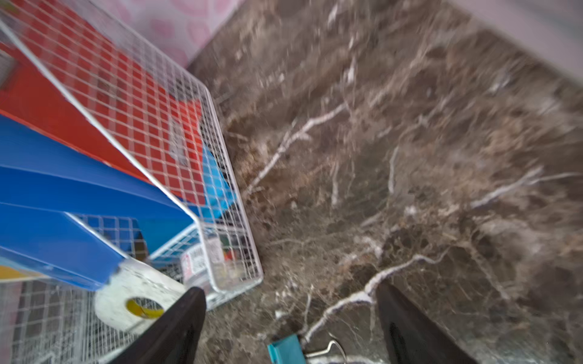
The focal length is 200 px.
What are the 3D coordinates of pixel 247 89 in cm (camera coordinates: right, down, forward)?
(-6.6, -13.0, 30.6)

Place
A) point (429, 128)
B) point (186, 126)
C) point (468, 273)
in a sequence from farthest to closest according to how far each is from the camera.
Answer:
point (186, 126), point (429, 128), point (468, 273)

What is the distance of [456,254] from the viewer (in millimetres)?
158

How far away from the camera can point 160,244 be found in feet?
0.780

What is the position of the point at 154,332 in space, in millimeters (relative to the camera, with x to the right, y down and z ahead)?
(-45, 46, 66)

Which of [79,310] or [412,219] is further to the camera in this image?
[79,310]

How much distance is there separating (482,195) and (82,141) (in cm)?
31.8

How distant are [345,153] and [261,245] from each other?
0.444 ft

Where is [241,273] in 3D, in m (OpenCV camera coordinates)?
(-0.049, 0.084, 0.201)

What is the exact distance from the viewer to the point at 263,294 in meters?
0.225

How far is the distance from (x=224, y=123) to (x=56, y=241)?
218 mm

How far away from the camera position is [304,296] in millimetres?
204

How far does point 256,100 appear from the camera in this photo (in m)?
0.292

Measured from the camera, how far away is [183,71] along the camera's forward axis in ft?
1.028

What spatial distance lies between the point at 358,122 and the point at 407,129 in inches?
1.80

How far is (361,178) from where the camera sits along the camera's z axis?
202 millimetres

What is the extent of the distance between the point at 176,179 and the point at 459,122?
26.5 cm

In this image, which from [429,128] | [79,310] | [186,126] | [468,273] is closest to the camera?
[468,273]

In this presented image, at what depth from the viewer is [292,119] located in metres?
0.255

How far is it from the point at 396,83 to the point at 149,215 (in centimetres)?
30.3

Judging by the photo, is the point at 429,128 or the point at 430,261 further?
the point at 429,128

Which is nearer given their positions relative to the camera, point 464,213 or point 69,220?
point 464,213

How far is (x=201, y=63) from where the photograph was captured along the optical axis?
383 millimetres
